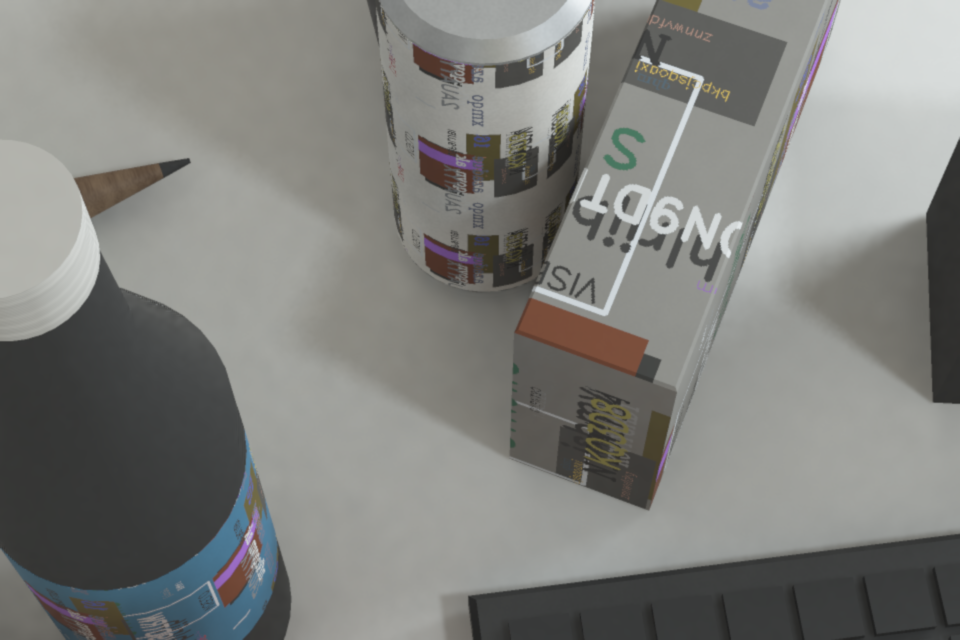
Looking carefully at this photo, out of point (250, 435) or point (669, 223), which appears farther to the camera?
point (250, 435)

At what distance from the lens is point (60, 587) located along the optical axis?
1.414 feet

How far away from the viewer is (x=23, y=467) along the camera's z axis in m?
0.389

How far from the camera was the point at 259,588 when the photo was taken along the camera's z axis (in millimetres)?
490

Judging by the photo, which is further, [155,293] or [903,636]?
[155,293]

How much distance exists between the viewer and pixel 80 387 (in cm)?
36.9

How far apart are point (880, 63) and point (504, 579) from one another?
20.1 cm

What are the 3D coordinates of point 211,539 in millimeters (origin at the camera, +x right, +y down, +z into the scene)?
(-58, 47, 434)

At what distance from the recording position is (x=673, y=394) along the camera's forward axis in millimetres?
479

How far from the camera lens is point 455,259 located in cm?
56.3

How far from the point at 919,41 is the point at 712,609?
200 mm

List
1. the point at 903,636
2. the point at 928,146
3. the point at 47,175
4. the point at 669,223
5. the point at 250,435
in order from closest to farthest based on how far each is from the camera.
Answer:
the point at 47,175, the point at 669,223, the point at 903,636, the point at 250,435, the point at 928,146

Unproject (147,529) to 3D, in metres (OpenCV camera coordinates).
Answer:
(-0.067, 0.042, 0.407)

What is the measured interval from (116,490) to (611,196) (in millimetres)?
159

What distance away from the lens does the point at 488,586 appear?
0.549 m

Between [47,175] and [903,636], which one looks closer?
[47,175]

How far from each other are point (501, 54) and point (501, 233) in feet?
0.295

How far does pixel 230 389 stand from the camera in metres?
0.422

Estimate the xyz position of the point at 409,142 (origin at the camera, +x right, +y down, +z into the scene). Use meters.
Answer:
(-0.018, -0.046, 0.517)

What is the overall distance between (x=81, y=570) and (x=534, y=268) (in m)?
0.198

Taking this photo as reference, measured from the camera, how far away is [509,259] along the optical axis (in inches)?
22.13

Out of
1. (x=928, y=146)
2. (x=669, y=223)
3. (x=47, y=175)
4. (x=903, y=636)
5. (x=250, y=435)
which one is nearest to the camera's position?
(x=47, y=175)

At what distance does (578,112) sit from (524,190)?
2.6cm
